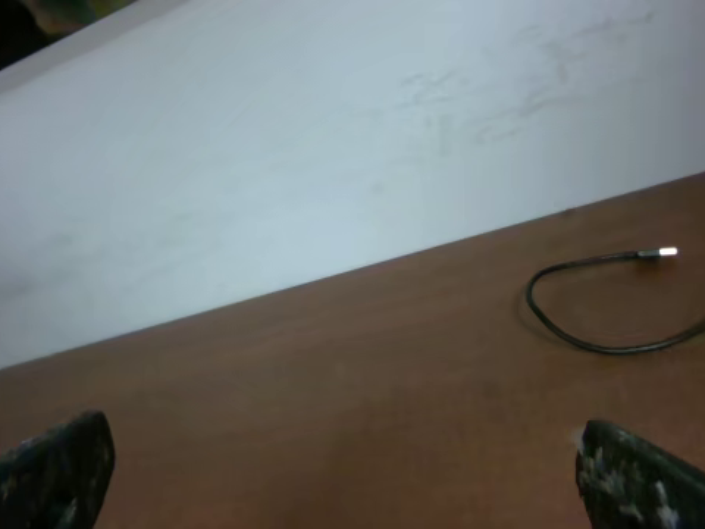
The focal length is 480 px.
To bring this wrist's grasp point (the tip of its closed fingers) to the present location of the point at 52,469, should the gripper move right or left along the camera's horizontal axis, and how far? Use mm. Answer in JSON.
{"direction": "left", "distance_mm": 47}

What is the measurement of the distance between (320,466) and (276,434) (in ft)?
0.216

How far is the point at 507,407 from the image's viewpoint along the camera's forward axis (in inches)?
14.23

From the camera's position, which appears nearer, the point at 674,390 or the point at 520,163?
the point at 674,390

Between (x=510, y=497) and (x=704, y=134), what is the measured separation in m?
0.465

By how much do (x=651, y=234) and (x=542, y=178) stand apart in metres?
0.135

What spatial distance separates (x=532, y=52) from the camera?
1.636 feet

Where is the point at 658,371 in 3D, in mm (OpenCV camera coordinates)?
(219, 76, 340)

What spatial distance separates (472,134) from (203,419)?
1.399 ft

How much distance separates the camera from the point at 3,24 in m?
0.569

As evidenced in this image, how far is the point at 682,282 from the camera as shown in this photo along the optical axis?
0.405m

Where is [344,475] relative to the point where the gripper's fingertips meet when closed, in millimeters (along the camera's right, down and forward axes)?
(-5, 126, 267)

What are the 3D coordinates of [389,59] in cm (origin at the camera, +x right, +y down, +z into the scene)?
(4.1, -22.3, 51.6)

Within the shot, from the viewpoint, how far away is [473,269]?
541mm

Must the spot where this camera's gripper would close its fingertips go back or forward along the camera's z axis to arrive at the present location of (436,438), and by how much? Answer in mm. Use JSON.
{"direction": "forward", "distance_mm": 266}

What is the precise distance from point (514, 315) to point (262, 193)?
34.2 cm

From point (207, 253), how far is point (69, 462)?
1.979ft

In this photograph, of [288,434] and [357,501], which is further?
[288,434]

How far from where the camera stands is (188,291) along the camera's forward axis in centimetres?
69.6

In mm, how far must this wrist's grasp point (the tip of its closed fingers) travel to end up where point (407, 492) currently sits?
267

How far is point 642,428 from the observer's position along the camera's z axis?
307 millimetres

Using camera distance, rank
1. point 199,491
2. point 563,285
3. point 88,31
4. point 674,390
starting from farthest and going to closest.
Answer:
point 88,31, point 563,285, point 199,491, point 674,390

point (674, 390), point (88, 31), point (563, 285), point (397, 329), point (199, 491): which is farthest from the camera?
point (88, 31)

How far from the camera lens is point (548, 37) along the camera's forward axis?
490mm

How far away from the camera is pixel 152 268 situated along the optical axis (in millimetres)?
682

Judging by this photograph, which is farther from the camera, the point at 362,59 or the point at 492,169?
the point at 492,169

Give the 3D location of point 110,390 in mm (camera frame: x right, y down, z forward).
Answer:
(-309, 161, 606)
